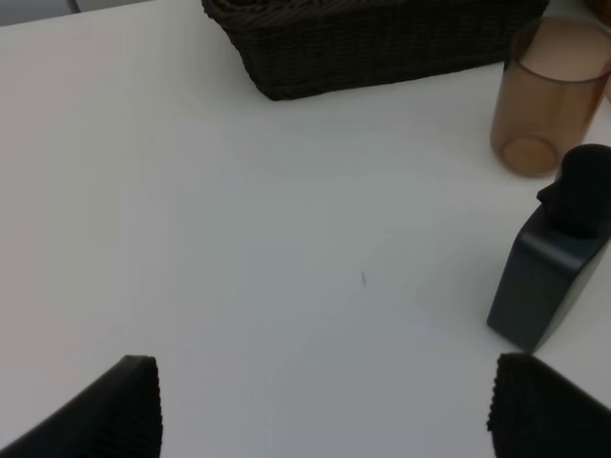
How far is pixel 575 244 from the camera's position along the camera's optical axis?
27.7cm

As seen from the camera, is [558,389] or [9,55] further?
[9,55]

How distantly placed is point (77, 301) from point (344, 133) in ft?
0.78

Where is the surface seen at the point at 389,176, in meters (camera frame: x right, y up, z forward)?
(0.059, 0.043, 0.442)

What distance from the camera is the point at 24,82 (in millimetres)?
512

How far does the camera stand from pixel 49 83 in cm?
51.1

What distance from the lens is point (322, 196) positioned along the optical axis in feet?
1.42

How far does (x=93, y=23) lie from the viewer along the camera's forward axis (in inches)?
22.12

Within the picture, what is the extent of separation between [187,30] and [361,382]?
1.247ft

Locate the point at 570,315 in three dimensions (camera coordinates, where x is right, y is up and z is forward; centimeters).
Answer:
(16.0, -5.1, 36.1)

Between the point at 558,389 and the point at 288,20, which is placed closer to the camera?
the point at 558,389

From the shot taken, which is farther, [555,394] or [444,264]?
[444,264]

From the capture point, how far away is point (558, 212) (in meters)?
0.27

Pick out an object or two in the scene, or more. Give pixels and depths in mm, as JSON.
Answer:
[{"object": "dark green pump bottle", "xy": [549, 277], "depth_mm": 286}]

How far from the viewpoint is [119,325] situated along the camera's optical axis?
0.37m

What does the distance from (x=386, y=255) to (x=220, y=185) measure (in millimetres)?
138

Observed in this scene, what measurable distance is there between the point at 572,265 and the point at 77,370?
0.28m

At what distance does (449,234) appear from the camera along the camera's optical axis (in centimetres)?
40.8
